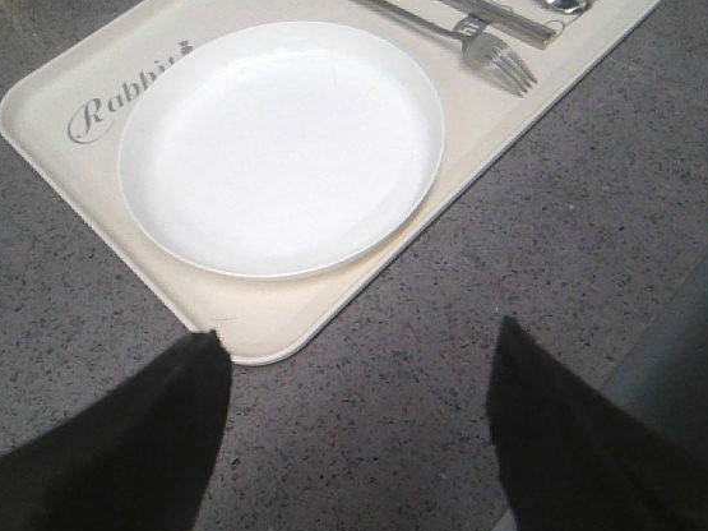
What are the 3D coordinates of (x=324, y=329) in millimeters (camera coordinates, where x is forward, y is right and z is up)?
(313, -15, -32)

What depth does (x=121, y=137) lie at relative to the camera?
0.355 meters

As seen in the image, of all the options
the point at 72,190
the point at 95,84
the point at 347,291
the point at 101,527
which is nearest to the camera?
the point at 101,527

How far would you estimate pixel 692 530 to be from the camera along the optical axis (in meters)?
0.065

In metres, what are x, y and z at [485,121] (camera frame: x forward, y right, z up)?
(0.364, 0.077, 0.084)

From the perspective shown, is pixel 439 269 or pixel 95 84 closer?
pixel 439 269

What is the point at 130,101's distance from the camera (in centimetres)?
39.8

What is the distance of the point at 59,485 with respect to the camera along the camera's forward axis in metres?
0.070

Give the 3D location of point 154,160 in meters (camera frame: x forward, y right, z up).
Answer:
(0.365, -0.116, 0.062)

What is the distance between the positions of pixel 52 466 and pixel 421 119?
1.026 ft

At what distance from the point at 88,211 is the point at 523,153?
24.8 centimetres

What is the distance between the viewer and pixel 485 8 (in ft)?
1.336

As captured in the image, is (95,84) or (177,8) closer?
(95,84)

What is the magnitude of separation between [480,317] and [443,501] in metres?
0.087

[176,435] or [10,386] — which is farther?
[10,386]

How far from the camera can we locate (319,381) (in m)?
0.301

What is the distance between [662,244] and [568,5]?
179 mm

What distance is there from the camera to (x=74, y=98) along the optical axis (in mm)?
403

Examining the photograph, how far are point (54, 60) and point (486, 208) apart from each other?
29.4 cm

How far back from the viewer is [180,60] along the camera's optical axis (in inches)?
14.96

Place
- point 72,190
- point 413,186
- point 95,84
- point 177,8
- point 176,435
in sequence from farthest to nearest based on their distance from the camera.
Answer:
point 177,8, point 95,84, point 72,190, point 413,186, point 176,435

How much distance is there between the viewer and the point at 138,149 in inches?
14.20

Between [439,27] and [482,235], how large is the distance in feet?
0.516
